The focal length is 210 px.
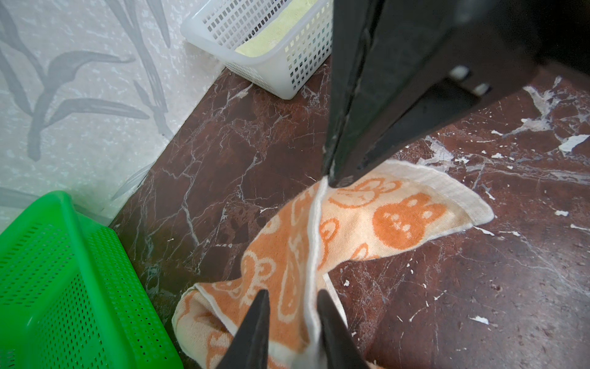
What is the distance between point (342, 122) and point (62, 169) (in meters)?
0.482

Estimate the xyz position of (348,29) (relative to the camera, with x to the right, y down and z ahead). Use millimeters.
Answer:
(17, -45, 65)

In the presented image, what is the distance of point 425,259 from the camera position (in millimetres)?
207

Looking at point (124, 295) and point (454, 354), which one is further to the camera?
point (124, 295)

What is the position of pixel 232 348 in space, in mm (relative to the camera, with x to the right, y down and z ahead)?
(-19, 47, 63)

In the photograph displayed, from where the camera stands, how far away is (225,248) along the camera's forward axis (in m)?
0.288

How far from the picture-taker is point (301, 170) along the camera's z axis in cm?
29.7

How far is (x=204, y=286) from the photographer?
236 millimetres

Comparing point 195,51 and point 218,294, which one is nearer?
point 218,294

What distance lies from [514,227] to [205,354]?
0.977ft

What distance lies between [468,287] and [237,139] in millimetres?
353

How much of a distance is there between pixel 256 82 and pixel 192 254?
0.287m

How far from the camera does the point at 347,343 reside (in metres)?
0.064

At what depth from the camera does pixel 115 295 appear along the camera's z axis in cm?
23.5

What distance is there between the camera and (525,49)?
0.055 meters

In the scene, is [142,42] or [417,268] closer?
[417,268]

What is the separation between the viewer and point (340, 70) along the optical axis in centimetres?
7.4

